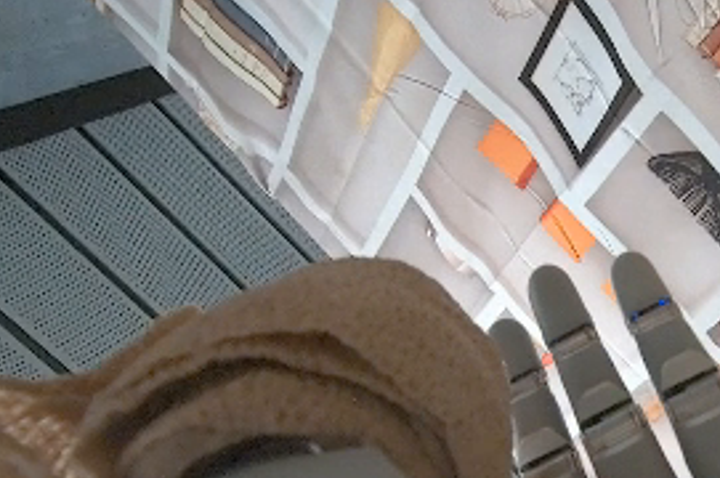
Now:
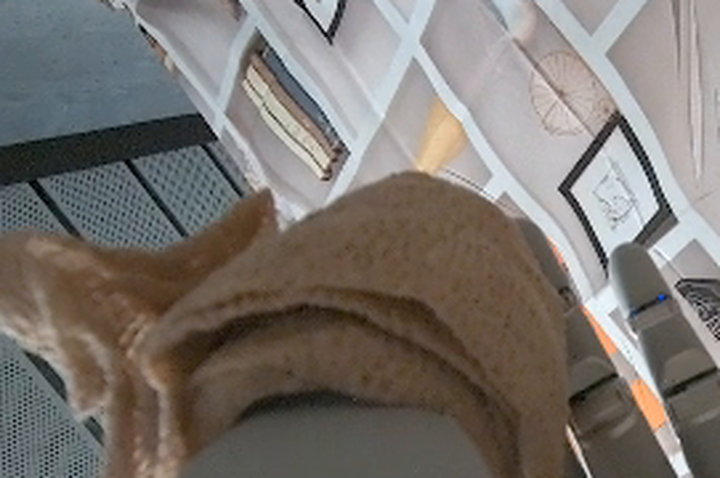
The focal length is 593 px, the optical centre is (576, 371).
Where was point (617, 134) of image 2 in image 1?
[572, 9]
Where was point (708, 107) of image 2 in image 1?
out of view
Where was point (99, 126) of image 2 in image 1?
[43, 92]
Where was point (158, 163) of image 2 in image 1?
[111, 126]
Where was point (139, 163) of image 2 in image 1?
[91, 128]
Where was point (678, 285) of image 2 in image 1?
[650, 163]
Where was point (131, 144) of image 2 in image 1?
[80, 109]
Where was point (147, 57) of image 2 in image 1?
[78, 8]
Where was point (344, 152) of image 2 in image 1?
[296, 74]
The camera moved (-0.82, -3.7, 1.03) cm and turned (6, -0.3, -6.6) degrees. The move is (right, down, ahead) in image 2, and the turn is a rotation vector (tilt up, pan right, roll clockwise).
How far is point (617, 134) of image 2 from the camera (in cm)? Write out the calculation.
In image 1: (572, 9)
Lens distortion: small, but non-square pixels can throw off triangulation
Depth ~ 55.7 cm
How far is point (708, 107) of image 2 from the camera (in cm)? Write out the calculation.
In image 1: out of view, so can't triangulate
Depth ~ 49.3 cm
